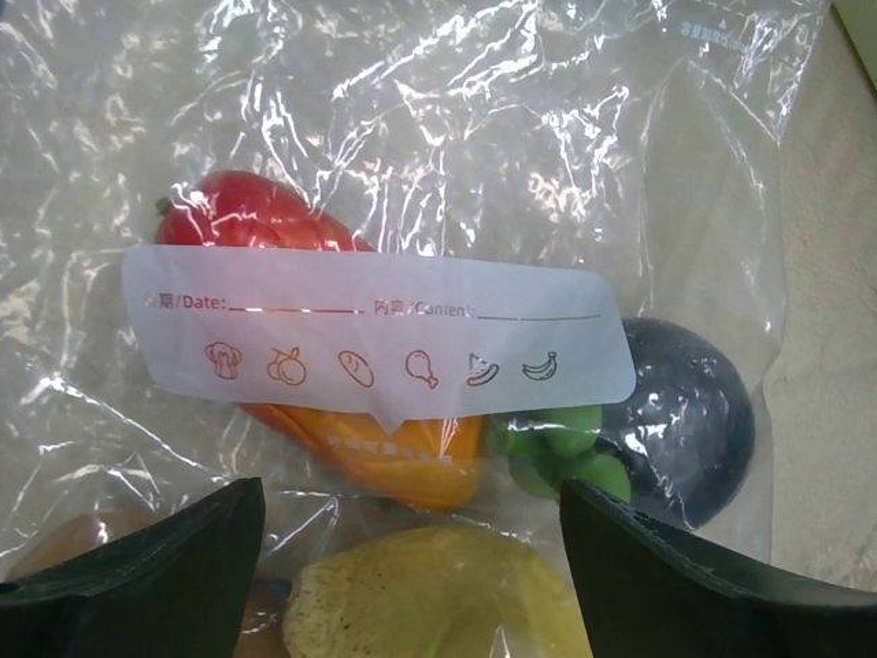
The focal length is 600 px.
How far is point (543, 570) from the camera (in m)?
0.158
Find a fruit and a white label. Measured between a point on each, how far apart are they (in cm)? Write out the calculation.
Fruit: pixel (444, 590), depth ≈ 15.2 cm
White label: pixel (391, 336), depth ≈ 13.9 cm
Gap across the image ≈ 6.6 cm
Depth gap = 15.2 - 13.9 = 1.3 cm
Total distance = √(gap across the image² + depth gap²) = √(6.6² + 1.3²) = 6.7 cm
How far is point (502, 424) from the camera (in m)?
0.145
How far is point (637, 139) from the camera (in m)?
0.200
